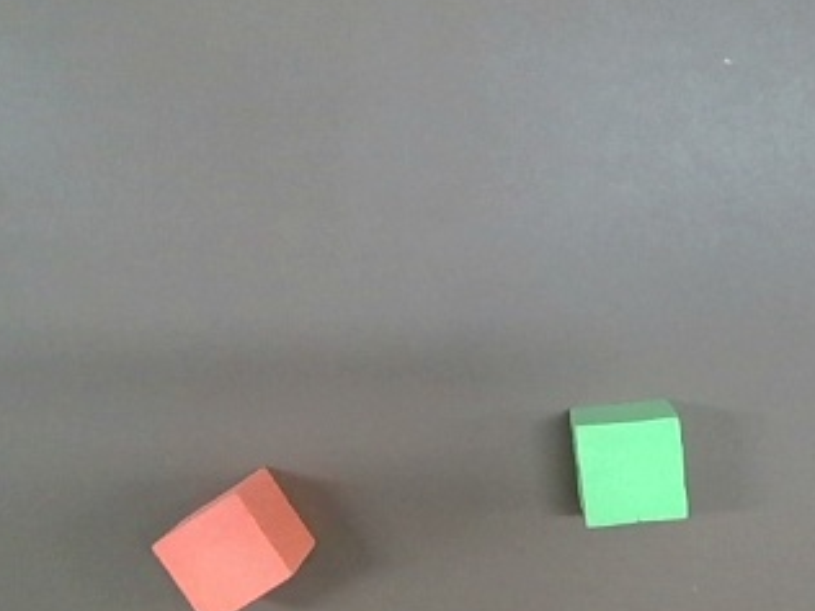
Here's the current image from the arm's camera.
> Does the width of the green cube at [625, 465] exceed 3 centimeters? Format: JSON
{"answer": true}
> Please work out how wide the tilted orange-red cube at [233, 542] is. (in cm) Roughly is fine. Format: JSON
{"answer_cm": 8}
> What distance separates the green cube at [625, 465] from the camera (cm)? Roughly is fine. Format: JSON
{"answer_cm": 56}
